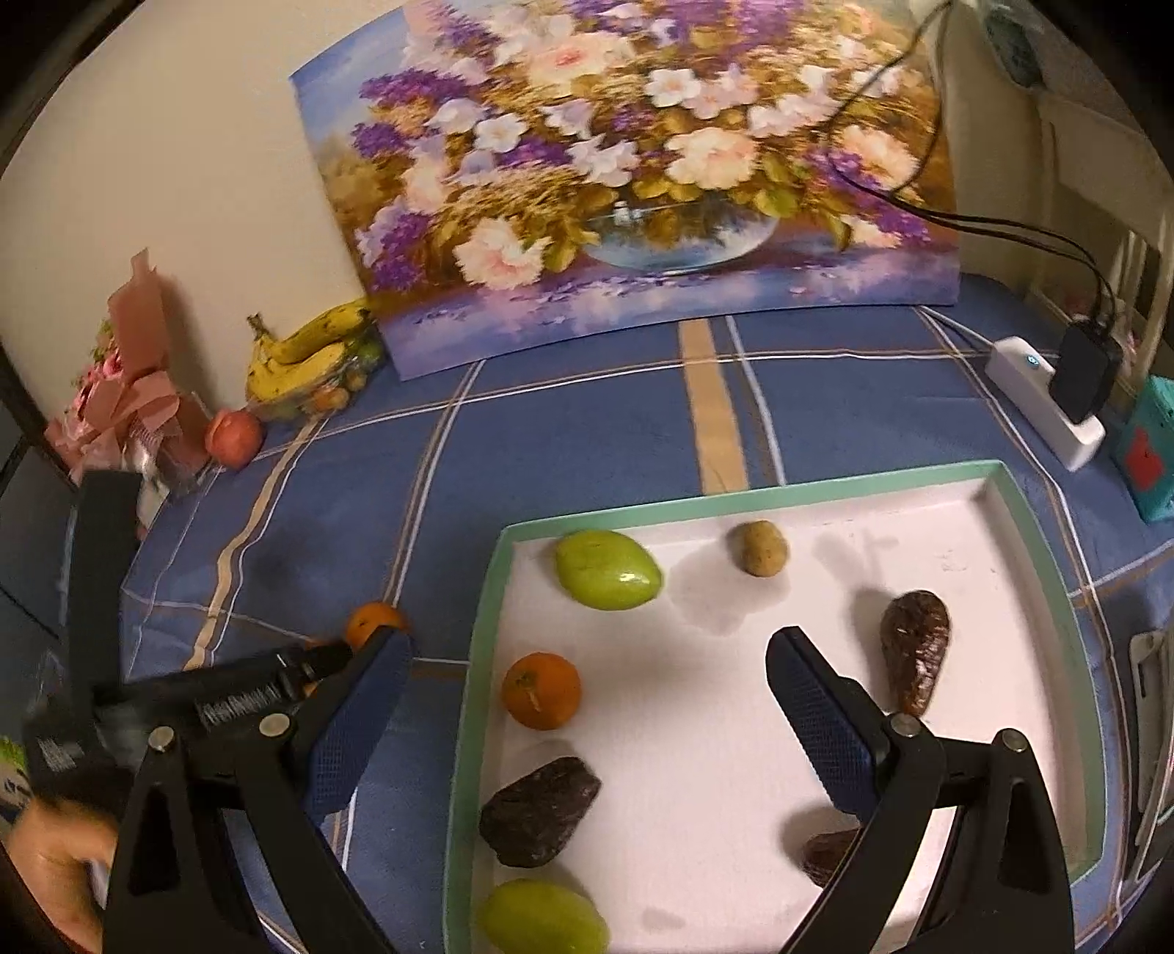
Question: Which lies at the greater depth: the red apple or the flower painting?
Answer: red apple

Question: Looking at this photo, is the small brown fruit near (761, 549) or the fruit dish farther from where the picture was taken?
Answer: fruit dish

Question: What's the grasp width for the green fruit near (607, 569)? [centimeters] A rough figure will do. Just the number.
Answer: 5

